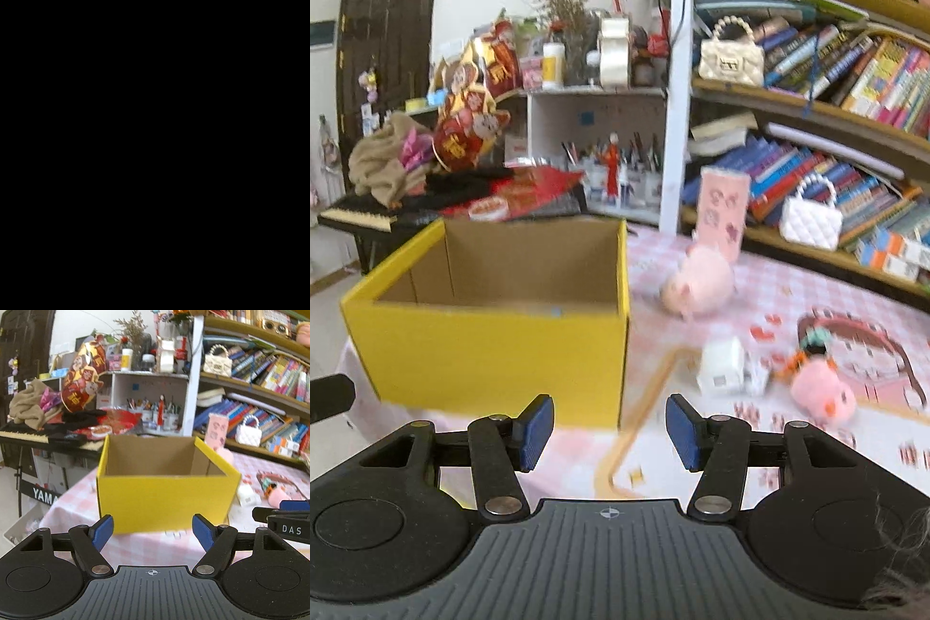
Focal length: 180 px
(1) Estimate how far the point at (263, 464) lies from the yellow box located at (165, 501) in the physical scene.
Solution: 0.609 m
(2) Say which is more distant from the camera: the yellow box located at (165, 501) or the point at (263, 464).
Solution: The point at (263, 464)
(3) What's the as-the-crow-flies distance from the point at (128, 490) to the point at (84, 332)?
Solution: 1.316 m
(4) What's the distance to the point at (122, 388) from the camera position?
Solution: 0.962 m
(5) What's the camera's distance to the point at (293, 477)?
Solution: 0.593 m
